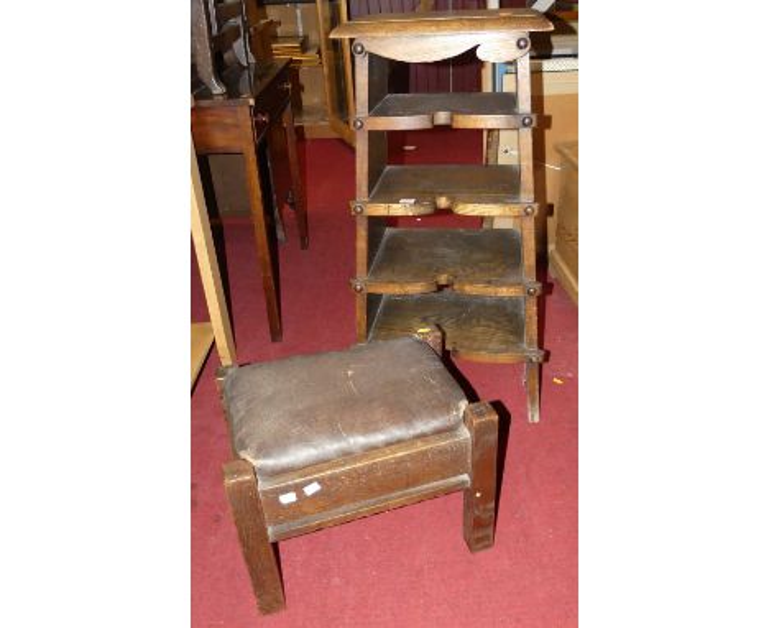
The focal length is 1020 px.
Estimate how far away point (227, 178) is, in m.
3.273
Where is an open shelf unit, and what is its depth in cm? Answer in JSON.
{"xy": [447, 258], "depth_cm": 220.2}
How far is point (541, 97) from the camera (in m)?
2.762
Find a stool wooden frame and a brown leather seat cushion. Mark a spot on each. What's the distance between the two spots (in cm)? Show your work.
Stool wooden frame: pixel (365, 490), depth ≈ 169.0 cm
Brown leather seat cushion: pixel (339, 403), depth ≈ 172.9 cm
Gap in the image plane ≈ 14.8 cm
Depth gap = 172.9 − 169.0 = 3.9 cm
Total distance = √(gap in the image plane² + depth gap²) = √(14.8² + 3.9²) = 15.3 cm
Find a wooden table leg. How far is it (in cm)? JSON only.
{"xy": [262, 234], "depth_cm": 243.8}
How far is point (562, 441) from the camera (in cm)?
215.5
